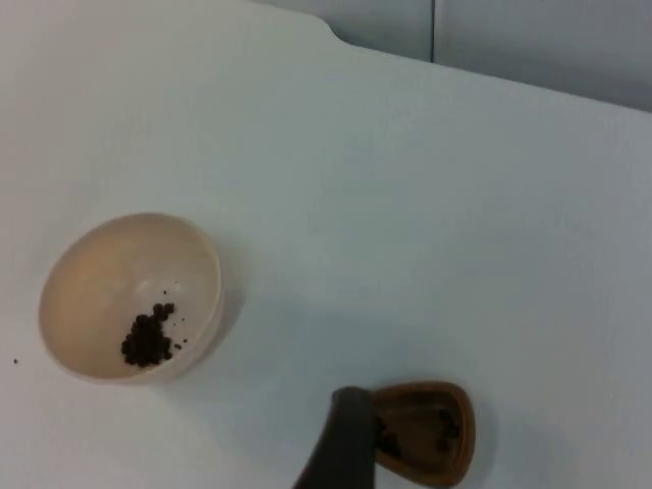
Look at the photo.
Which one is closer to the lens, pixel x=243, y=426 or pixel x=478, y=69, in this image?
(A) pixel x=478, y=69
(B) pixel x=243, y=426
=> (B)
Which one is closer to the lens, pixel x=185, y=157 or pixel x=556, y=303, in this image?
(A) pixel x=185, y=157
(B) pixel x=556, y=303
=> (B)
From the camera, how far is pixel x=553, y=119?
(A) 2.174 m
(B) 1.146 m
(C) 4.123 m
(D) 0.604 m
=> (D)
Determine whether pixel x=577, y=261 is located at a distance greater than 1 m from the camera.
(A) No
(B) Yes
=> (A)
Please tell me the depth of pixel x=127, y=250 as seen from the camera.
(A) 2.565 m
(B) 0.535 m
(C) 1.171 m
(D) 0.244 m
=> (B)
